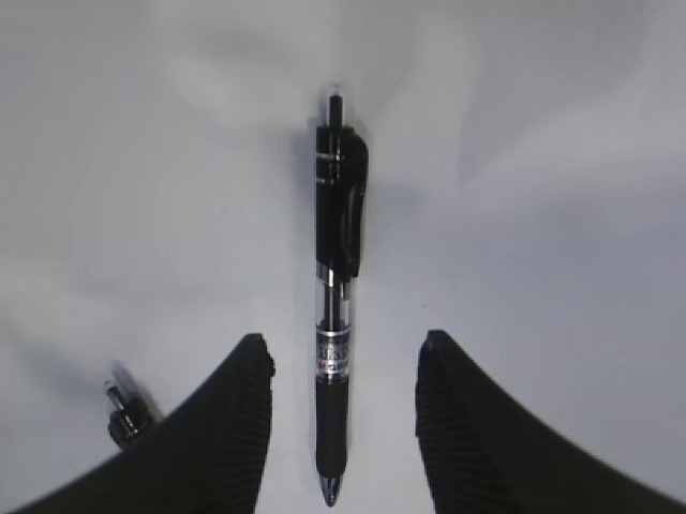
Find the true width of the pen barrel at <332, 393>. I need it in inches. 0.4in, roughly.
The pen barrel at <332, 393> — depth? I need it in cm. Its depth is about 18.0cm.
